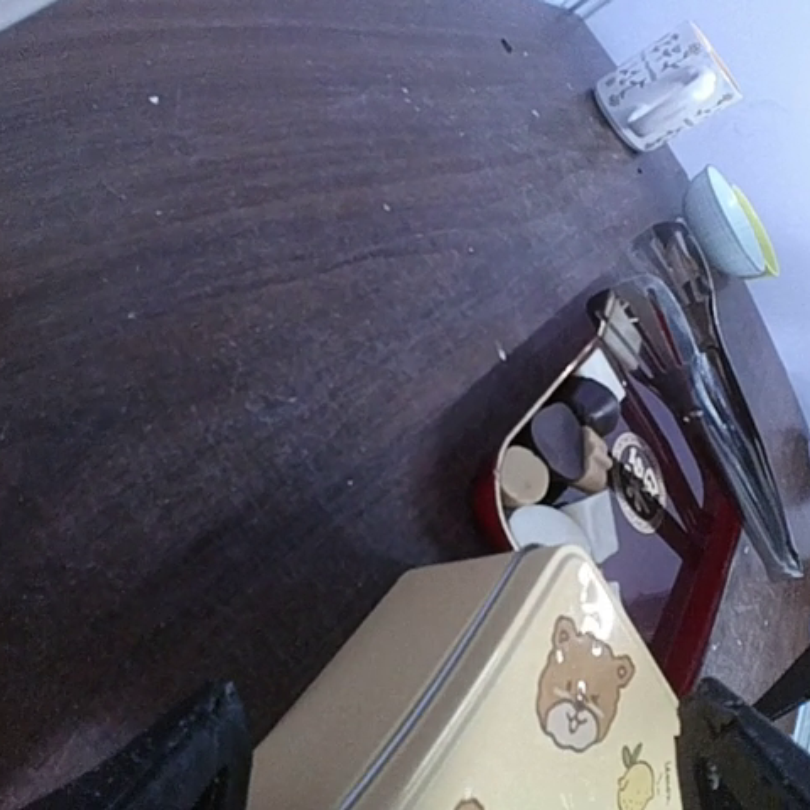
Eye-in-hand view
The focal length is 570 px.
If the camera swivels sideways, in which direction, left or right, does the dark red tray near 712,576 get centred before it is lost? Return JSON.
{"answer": "right"}
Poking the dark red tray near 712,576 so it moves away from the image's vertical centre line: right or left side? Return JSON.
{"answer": "left"}
